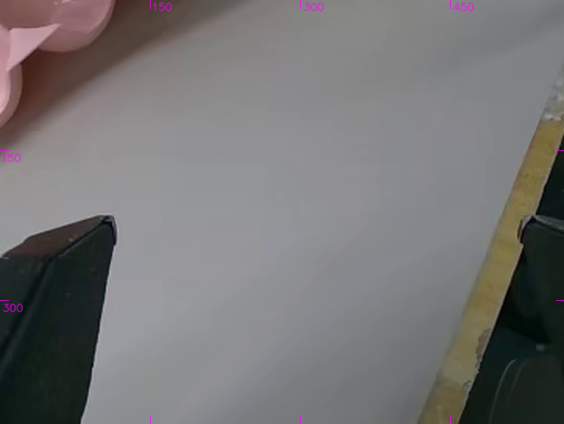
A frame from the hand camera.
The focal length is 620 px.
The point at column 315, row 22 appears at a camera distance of 22.8 centimetres.
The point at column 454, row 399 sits 16.8 centimetres from the camera.
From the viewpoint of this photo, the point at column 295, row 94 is 21.4 centimetres away.
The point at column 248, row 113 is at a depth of 21.1 centimetres.
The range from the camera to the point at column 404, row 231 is 19.0 centimetres.
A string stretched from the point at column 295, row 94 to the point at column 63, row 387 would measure 15.5 centimetres.
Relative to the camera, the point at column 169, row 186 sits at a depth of 19.9 centimetres.
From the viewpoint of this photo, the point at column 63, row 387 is 7.6 centimetres away.
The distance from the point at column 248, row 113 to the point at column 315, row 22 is 4.7 centimetres.
